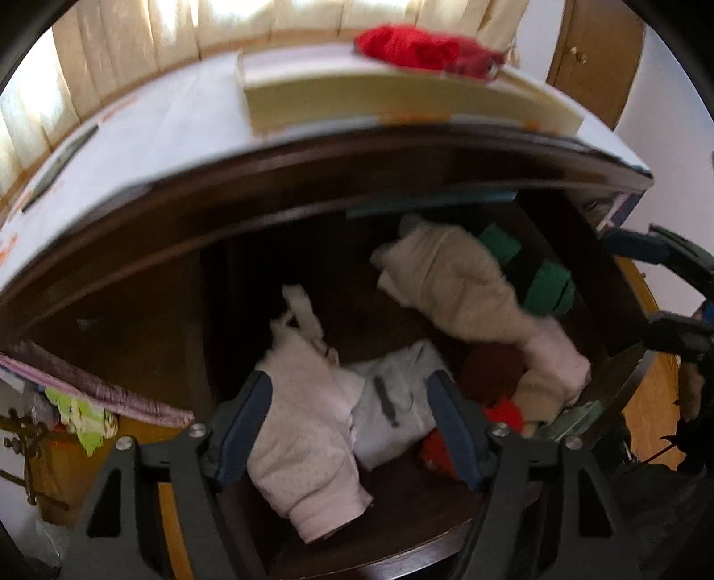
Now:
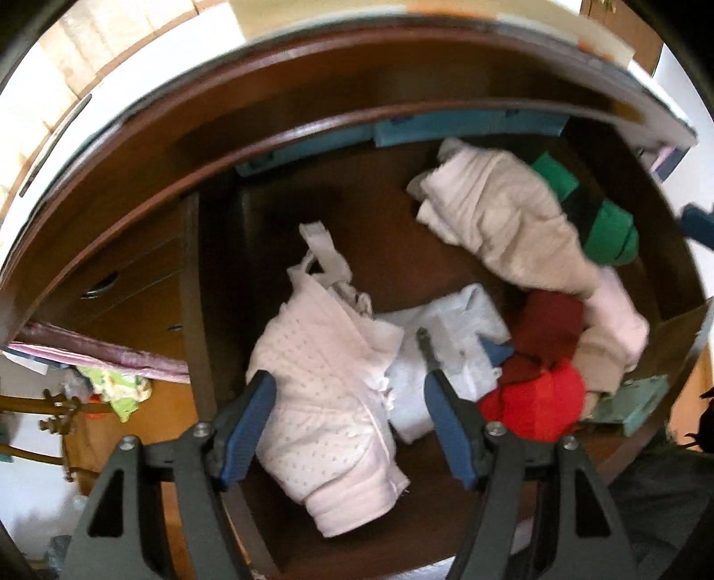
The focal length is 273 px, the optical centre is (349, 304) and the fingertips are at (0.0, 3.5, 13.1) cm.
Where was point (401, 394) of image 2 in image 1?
[362, 430]
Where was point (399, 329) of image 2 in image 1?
[361, 377]
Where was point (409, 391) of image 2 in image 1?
[367, 428]
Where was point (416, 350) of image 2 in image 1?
[373, 395]
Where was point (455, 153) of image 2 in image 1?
[412, 228]
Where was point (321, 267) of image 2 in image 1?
[297, 323]
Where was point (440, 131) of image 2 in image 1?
[402, 205]
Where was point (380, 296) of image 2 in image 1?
[345, 351]
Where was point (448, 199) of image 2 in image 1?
[403, 269]
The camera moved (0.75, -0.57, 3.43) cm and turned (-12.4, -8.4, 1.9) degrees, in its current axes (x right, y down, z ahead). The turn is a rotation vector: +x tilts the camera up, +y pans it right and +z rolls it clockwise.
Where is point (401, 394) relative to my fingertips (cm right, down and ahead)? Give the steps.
Match in image 1: (362, 430)
Lens distortion: too large to triangulate
Depth by eye ≈ 14.0 cm
Right of the camera ≈ 2.8 cm
Down from the camera ≈ 4.8 cm
From the fingertips = (right, down, depth) - fingertips = (2.8, 4.8, 14.0) - (0.0, 3.5, 13.1) = (2.8, 1.3, 0.9) cm
Would the fingertips close on that exact spot? maybe
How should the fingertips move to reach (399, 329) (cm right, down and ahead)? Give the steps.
Match in image 1: (361, 377)
Lens distortion: too large to triangulate
Depth by eye ≈ 14.4 cm
Right of the camera = (x - centre x) × depth / focal length = (399 - 349) × 14.4 / 273 = 2.6 cm
Down from the camera = (y - centre y) × depth / focal length = (329 - 304) × 14.4 / 273 = 1.3 cm
From the fingertips = (right, down, depth) - fingertips = (2.6, 1.3, 14.4) - (0.0, 3.5, 13.1) = (2.6, -2.2, 1.3) cm
Would the fingertips close on that exact spot? no
